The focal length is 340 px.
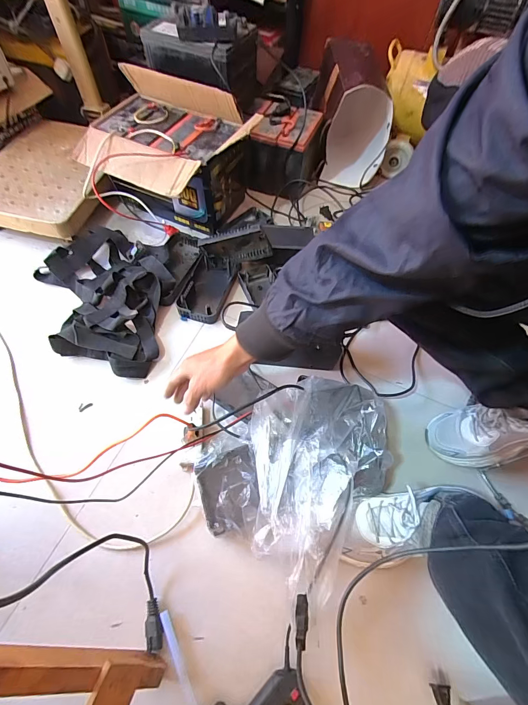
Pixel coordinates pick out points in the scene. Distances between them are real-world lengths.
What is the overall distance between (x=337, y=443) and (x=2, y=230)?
3.128 ft

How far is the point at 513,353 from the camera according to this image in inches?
18.84

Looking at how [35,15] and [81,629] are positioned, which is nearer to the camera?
[81,629]

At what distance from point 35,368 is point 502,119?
0.81m

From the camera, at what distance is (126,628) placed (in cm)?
50.3

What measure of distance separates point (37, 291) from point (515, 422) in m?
0.99

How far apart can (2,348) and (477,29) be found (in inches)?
51.20

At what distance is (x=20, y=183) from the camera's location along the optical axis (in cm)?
82.4

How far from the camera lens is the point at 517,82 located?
0.18 meters

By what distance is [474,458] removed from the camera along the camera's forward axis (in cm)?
60.8

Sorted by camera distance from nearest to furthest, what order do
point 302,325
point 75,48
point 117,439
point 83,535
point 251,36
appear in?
point 302,325, point 83,535, point 117,439, point 251,36, point 75,48

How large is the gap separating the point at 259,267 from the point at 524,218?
654 mm

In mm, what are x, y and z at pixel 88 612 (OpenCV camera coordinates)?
(-269, 397, 514)

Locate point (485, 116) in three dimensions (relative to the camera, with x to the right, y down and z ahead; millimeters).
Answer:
(131, -138, 198)

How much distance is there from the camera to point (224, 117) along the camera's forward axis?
0.82m

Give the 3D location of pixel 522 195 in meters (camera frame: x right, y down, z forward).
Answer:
(0.158, -0.096, 0.205)

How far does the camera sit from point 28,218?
780mm

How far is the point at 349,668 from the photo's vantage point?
19.58 inches

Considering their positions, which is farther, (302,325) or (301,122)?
(301,122)

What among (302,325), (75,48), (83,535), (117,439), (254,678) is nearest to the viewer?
(302,325)

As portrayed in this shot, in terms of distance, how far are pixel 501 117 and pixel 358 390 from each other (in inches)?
16.93

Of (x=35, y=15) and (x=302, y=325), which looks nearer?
(x=302, y=325)

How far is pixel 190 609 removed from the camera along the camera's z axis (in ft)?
1.70
